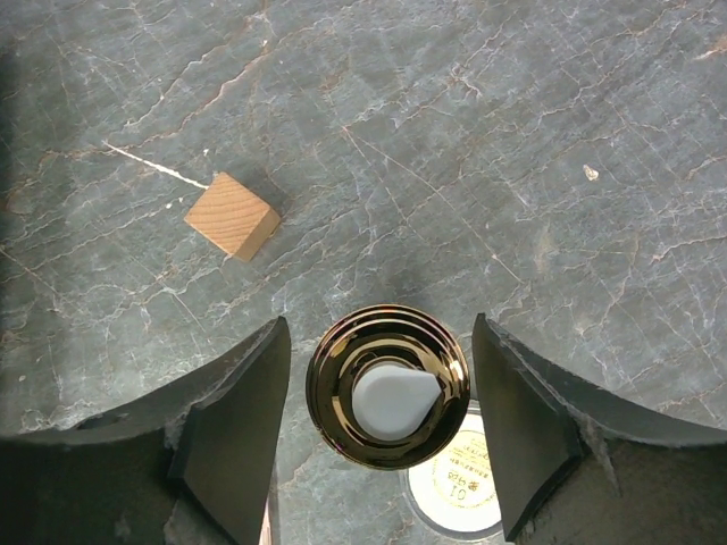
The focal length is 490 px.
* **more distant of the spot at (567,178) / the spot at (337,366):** The spot at (567,178).
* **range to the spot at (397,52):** 27.0 cm.
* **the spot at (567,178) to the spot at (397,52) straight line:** 11.6 cm.
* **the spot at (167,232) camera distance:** 26.3 cm.
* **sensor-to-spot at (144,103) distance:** 27.0 cm.
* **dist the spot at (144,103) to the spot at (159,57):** 2.7 cm.
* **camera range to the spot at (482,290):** 25.6 cm.
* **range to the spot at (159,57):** 27.3 cm.
